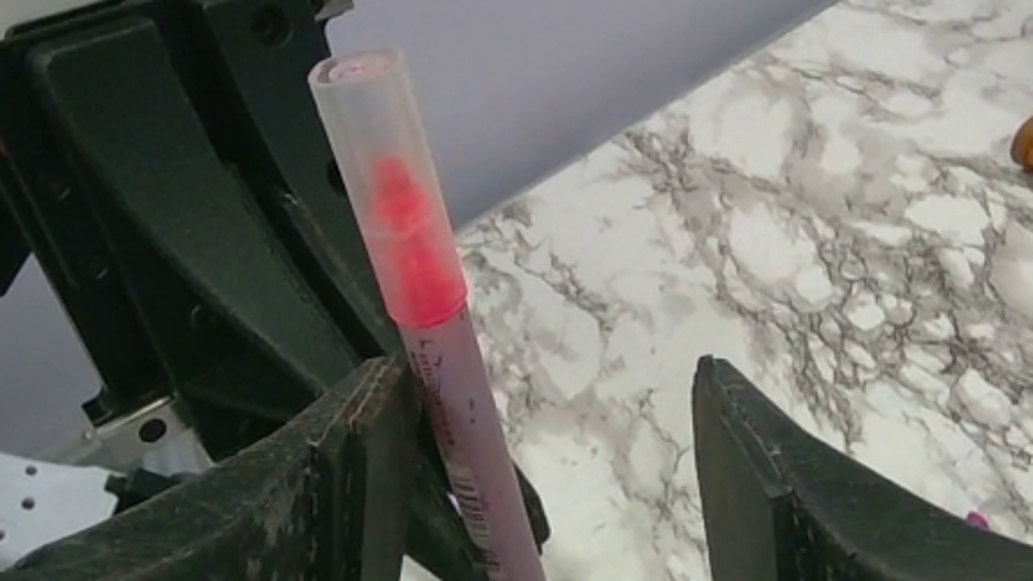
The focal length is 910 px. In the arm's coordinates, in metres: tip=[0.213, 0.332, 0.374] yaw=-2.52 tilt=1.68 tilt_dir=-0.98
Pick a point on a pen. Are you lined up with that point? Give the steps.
Pen: pixel (452, 417)
Where the gripper would land if it went straight down: below the picture
Offset right in the picture ≈ -0.014 m
Offset up in the picture ≈ -0.008 m (measured parallel to the ground, though from here the point appears above the landing spot)
Picture right, in the arm's axes = (cos(yaw), sin(yaw)) = (cos(-2.52), sin(-2.52)) = (-0.813, -0.582)
Picture up, in the arm's axes = (-sin(yaw), cos(yaw)) = (0.582, -0.813)
Move = offset right · picture right + offset up · picture up = -0.014 · (-0.813, -0.582) + (-0.008) · (0.582, -0.813) = (0.007, 0.015) m
Goal = tip + move = (0.213, 0.332) + (0.007, 0.015) = (0.220, 0.347) m
Distance to move = √(0.007² + 0.015²) = 0.017 m
Lined up (within 0.02 m)? 0.017 < 0.02, so yes
